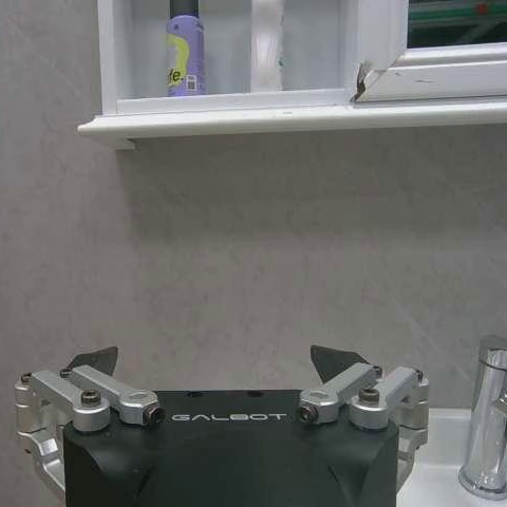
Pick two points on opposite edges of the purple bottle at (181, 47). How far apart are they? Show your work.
True span ~ 4.1 cm
Edges: (168, 48), (203, 47)
Span in pixels = sqrt((203 - 168)**2 + (48 - 47)**2) = 35 px
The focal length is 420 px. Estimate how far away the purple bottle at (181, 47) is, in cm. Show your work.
Distance = focal length * true span / span in pixels = 420 * 4.1 / 35 = 49.2 cm
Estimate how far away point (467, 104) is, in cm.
40.8
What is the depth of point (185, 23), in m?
0.475
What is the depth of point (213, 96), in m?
0.450
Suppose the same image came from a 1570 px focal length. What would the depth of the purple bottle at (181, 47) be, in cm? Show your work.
Distance = focal length * true span / span in pixels = 1570 * 4.1 / 35 = 183.9 cm
